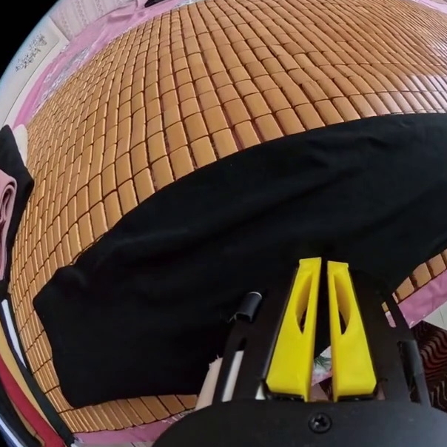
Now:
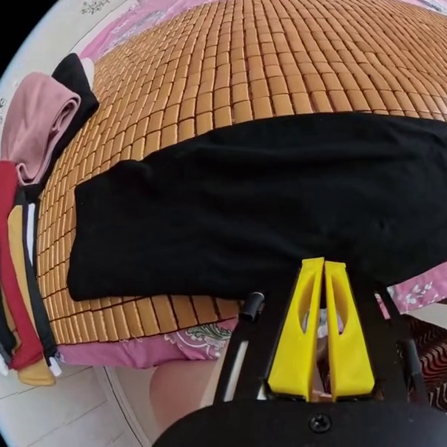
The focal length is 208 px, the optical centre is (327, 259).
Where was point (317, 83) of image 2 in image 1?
[239, 112]
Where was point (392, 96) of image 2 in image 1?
[330, 105]
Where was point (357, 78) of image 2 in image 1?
[287, 92]
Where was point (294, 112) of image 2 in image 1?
[216, 157]
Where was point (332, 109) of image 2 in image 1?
[259, 141]
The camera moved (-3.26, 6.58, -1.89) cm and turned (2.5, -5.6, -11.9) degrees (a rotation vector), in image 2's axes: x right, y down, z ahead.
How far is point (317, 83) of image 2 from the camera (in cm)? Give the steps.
Same point in image 1: (239, 112)
Lens distortion: too large to triangulate
Depth ≈ 23.1 cm
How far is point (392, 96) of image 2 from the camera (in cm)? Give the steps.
Same point in image 1: (330, 105)
Lens distortion: too large to triangulate
Depth ≈ 24.6 cm
